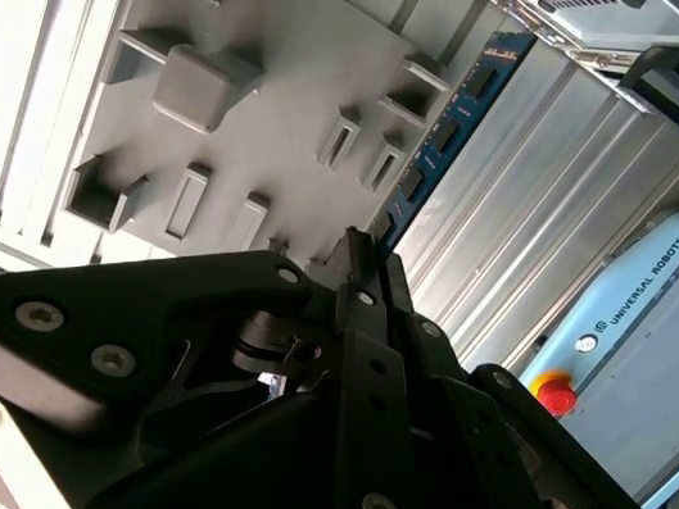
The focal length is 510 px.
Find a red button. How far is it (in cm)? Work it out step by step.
Location: (556, 394)
Edges: (547, 381), (566, 413)
Span in pixels = sqrt((566 - 547)**2 + (413 - 381)**2) = 37 px
True span ~ 3.0 cm
Distance = focal length * true span / span in pixels = 510 * 3.0 / 37 = 41.4 cm
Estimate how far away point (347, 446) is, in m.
0.076
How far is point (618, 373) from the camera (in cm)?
43.3
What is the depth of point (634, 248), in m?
0.376
